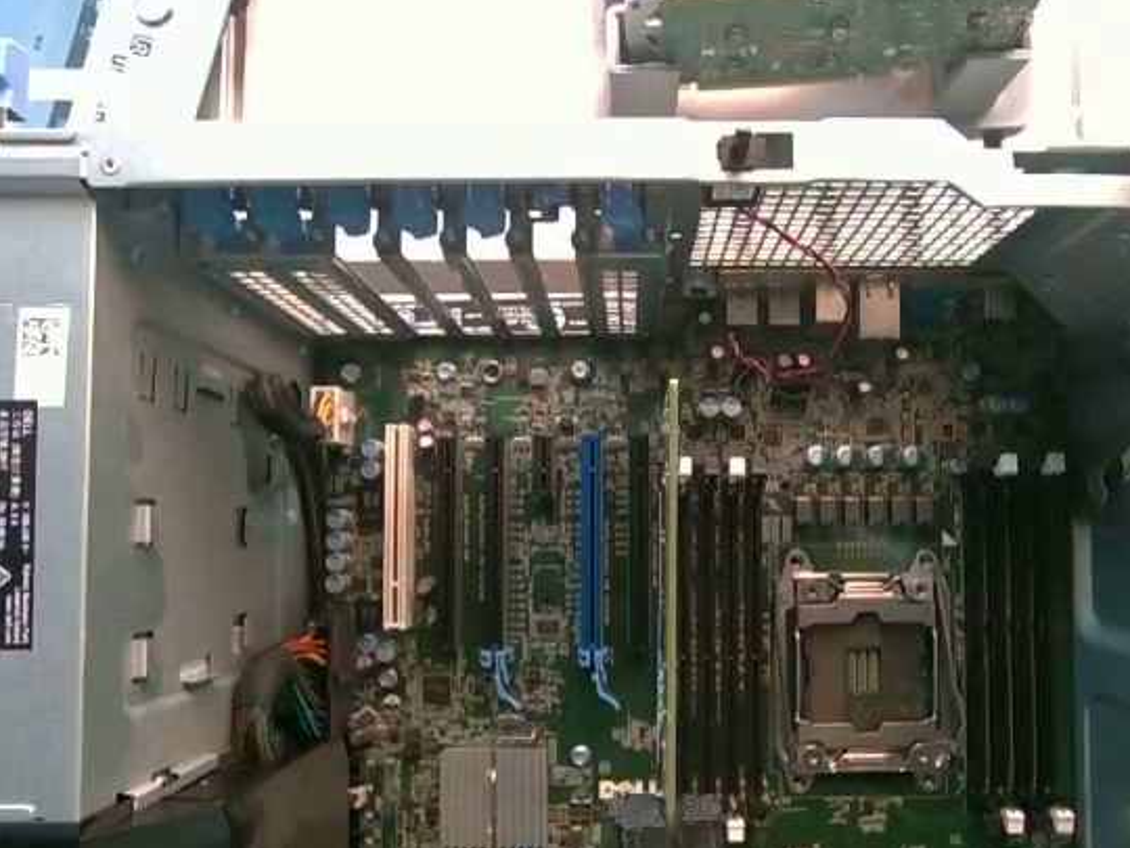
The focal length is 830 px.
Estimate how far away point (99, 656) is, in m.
0.216
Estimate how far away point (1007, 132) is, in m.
0.384
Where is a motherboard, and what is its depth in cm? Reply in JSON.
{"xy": [746, 566], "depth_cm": 35.3}
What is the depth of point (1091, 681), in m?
0.341
